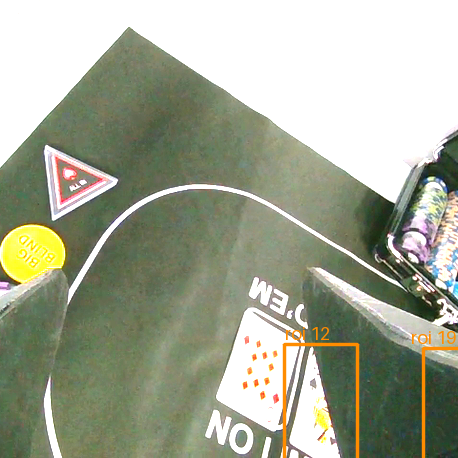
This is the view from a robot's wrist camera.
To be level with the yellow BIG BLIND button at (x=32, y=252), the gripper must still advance 12.0 centimetres.
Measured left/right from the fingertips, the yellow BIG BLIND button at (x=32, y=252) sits 12.5 centimetres left.
